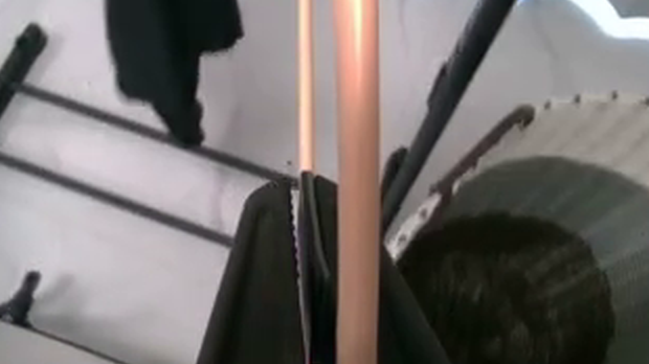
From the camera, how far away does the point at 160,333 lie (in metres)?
1.063

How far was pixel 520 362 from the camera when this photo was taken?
1.069m

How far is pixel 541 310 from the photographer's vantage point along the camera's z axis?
109.9 centimetres

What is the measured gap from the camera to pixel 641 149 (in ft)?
2.874

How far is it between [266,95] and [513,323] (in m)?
0.585

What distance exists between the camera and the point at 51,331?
3.402 ft

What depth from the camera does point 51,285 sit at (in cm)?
106.8

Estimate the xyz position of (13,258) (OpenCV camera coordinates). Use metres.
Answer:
(-0.522, 0.128, 1.077)

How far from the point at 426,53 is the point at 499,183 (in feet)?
1.394

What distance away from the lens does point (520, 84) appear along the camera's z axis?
52.98 inches

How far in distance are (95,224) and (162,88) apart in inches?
19.65

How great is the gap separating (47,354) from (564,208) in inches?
29.71

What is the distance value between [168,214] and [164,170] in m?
0.085

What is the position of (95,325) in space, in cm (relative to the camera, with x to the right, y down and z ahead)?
(-37.2, 23.3, 105.2)

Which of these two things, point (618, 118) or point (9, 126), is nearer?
point (618, 118)

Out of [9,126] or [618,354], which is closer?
[618,354]

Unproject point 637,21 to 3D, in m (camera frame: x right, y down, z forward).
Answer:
(0.596, -0.307, 1.393)

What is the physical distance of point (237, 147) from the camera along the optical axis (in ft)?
3.999

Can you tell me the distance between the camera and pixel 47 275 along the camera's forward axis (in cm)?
107.3

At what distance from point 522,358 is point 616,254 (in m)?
0.210
